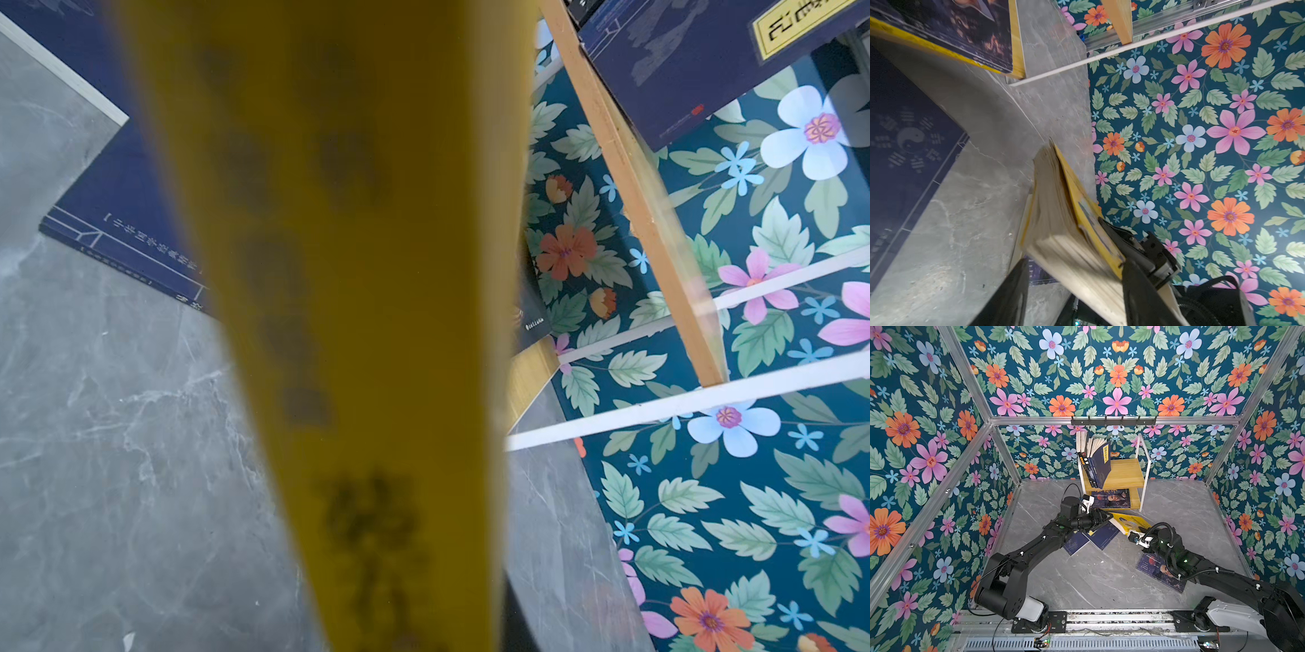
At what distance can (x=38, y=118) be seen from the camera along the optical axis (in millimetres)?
190

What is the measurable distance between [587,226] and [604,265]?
0.053 m

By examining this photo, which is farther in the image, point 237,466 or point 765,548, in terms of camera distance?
point 765,548

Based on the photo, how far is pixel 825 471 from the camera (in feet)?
1.379

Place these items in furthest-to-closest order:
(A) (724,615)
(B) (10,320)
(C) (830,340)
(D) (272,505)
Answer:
(A) (724,615) > (C) (830,340) > (D) (272,505) > (B) (10,320)

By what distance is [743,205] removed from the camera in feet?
1.371

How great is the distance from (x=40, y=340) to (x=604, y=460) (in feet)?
1.934

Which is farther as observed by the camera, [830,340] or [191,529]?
[830,340]

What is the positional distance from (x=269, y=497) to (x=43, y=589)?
3.56 inches

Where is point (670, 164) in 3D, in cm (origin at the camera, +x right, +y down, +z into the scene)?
(27.6, -17.8, 44.7)

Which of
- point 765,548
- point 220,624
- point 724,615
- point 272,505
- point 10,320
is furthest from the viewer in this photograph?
point 724,615

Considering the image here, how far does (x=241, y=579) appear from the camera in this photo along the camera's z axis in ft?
0.651

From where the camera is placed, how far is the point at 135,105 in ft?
0.709

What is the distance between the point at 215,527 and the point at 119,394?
77 millimetres

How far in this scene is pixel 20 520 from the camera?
150 millimetres

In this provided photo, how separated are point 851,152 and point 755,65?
0.728ft

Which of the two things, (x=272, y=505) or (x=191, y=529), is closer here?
(x=191, y=529)

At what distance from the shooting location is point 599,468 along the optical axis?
1.826 ft

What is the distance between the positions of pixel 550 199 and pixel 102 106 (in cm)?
47.2

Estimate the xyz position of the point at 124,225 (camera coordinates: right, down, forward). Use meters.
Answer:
(-0.160, -0.049, 0.196)

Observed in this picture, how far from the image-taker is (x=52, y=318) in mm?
173

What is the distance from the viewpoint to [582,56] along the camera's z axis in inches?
8.51

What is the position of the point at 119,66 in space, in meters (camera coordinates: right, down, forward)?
(-0.181, -0.140, 0.216)
